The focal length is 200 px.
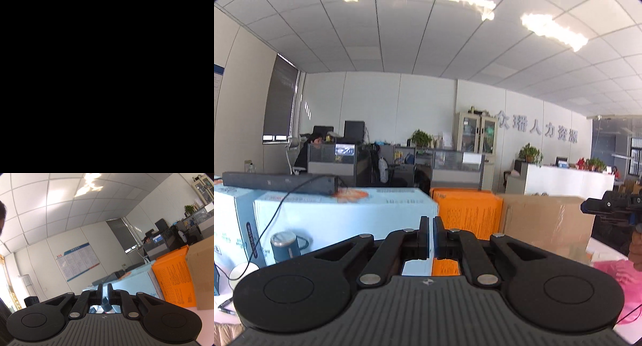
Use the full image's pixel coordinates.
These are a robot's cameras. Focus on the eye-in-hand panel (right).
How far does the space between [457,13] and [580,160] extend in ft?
12.58

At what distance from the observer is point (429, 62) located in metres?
3.15

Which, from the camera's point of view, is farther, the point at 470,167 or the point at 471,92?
the point at 471,92

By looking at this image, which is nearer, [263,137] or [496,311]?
[496,311]

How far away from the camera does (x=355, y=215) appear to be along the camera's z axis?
0.44 meters

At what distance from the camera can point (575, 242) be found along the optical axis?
582 mm

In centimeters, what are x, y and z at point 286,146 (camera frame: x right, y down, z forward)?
(-235.8, -46.3, 271.8)

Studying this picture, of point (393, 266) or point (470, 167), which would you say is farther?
point (470, 167)

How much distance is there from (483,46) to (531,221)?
272.4 cm

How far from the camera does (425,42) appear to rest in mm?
2437

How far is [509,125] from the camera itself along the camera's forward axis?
13.885ft

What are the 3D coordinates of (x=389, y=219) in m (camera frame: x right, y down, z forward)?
(-0.094, 0.109, 0.468)

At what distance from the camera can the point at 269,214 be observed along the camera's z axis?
35.4 centimetres

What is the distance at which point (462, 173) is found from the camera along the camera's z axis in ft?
8.08

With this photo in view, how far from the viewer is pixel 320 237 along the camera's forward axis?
0.41 metres

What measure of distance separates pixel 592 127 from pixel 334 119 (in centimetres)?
718.7

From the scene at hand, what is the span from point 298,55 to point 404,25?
6.613 feet
